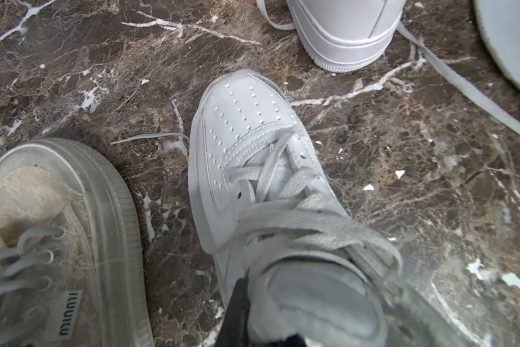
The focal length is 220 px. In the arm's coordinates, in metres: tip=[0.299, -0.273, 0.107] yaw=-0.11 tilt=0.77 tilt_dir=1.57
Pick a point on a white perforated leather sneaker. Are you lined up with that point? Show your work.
White perforated leather sneaker: at (244, 120)
Where the gripper would land if it went straight down: (255, 287)
Gap right in the picture ≈ -0.010 m
Gap up in the picture ≈ 0.087 m
Picture right, in the arm's axes = (cos(yaw), sin(yaw)) = (cos(-0.11), sin(-0.11)) = (0.994, -0.110)
Picture up, in the arm's axes = (-sin(yaw), cos(yaw)) = (0.110, 0.994)
Move = gap right · picture right + gap up · picture up = -0.010 · (0.994, -0.110) + 0.087 · (0.110, 0.994) = (0.000, 0.088) m
Target = tip + move = (0.299, -0.273) + (0.000, 0.088) = (0.299, -0.185) m
Length of the move = √(0.000² + 0.088²) = 0.088 m
Lined up (within 0.02 m)? 0.088 ≥ 0.02, so no
